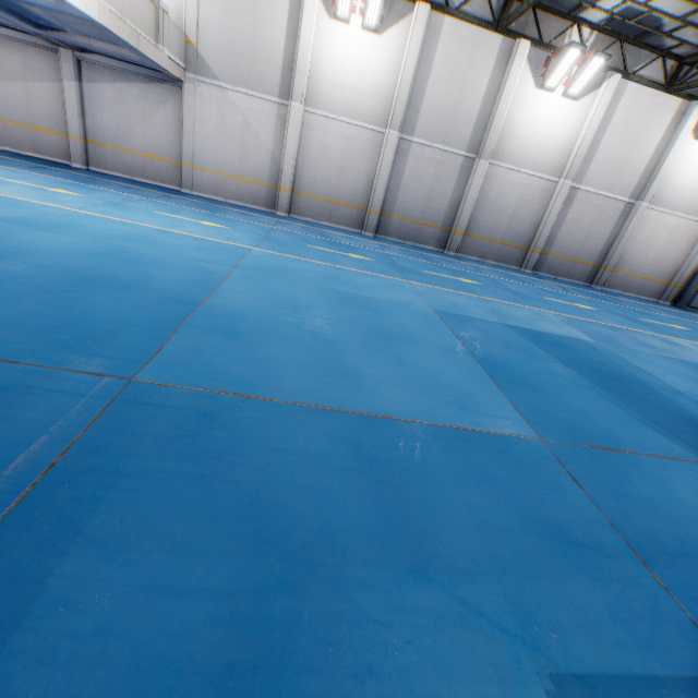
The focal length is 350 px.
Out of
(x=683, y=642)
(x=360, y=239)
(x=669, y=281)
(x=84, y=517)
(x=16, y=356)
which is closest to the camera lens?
(x=84, y=517)

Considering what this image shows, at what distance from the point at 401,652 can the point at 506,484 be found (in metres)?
1.66

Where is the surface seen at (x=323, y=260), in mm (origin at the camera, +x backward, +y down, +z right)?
(-9016, -2296, -662)

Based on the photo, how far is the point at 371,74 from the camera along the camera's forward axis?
1326cm

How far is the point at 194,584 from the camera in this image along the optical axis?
1729 mm

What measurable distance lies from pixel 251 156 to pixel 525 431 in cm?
1479

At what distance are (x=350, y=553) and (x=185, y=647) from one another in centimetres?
90

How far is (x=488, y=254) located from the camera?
656 inches

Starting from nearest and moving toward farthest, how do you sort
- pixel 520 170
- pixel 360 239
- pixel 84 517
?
pixel 84 517 < pixel 360 239 < pixel 520 170

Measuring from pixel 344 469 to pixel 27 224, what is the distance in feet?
24.0

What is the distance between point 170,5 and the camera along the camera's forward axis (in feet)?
39.9

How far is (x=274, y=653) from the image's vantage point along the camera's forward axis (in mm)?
1555

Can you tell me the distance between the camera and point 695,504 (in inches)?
128

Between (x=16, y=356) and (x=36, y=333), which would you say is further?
(x=36, y=333)

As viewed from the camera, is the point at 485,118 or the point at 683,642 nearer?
the point at 683,642

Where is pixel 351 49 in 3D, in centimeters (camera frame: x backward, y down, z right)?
(-1288, -1105, 10)

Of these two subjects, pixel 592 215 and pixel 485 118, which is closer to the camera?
pixel 485 118

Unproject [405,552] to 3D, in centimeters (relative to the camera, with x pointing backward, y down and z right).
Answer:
(-214, 125, 34)

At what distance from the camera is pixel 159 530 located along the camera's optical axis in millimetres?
1923

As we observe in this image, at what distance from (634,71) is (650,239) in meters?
7.25

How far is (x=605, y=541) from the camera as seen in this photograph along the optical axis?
260cm

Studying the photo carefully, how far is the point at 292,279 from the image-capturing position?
22.3 ft

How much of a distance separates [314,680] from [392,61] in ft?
55.7
